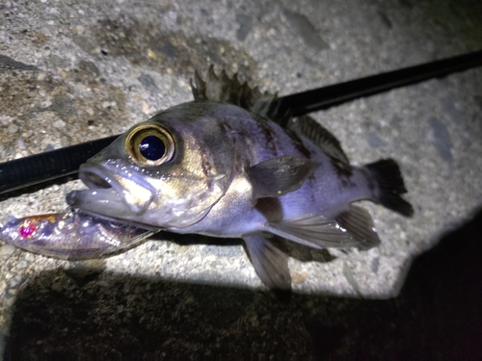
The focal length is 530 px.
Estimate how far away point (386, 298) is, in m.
0.24
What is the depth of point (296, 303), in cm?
22.2
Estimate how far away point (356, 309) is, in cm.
23.4
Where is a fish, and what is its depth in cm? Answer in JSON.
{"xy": [239, 176], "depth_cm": 17.9}
